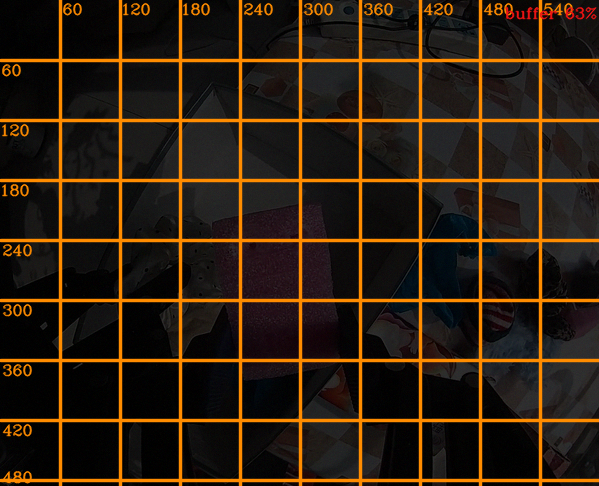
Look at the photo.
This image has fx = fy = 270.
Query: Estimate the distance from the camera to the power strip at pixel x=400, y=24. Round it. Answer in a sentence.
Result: The depth of the power strip at pixel x=400, y=24 is 0.23 metres.
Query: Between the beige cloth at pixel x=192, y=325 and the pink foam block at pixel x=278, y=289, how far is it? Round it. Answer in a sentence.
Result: The distance of the pink foam block at pixel x=278, y=289 from the beige cloth at pixel x=192, y=325 is about 0.16 metres.
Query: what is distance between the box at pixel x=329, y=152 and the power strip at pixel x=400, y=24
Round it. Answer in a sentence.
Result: Taking depth into account, the box at pixel x=329, y=152 and the power strip at pixel x=400, y=24 are 0.22 metres apart.
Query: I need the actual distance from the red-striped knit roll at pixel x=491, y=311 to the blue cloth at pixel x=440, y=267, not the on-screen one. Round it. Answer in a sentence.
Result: A straight line from the red-striped knit roll at pixel x=491, y=311 to the blue cloth at pixel x=440, y=267 would be 0.06 metres long.
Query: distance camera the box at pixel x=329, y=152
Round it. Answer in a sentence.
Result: In camera coordinates, the box at pixel x=329, y=152 has a depth of 0.21 metres.
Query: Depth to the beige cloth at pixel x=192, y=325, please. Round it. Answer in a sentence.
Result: The scene depth at the beige cloth at pixel x=192, y=325 is 0.23 metres.
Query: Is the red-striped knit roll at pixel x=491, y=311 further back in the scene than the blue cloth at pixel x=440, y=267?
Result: no
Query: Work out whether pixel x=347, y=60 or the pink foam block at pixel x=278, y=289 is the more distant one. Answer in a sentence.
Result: Of the two, pixel x=347, y=60 and the pink foam block at pixel x=278, y=289, the farther is pixel x=347, y=60.
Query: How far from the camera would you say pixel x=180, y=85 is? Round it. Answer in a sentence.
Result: In camera coordinates, pixel x=180, y=85 has a depth of 0.95 metres.
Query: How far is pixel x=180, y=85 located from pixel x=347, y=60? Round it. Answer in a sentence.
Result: Measured in 3D, the distance from pixel x=180, y=85 to pixel x=347, y=60 is 0.99 metres.
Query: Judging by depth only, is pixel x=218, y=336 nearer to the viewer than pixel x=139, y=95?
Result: yes
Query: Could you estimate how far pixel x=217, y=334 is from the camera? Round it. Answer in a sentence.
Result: The distance from the camera to pixel x=217, y=334 is 0.09 metres.
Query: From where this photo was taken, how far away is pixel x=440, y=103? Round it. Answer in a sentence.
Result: The distance between the lens and pixel x=440, y=103 is 0.26 metres.
